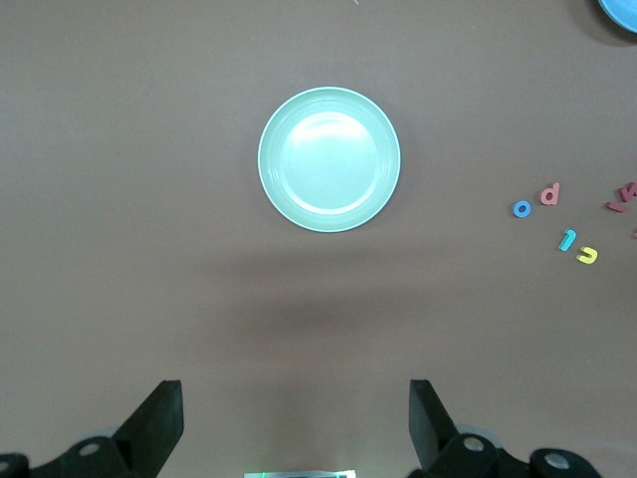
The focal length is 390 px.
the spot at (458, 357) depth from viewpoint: 62 cm
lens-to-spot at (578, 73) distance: 53 cm
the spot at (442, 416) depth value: 12 cm
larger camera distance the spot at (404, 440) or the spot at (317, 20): The spot at (404, 440)
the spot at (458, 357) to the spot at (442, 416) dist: 55 cm
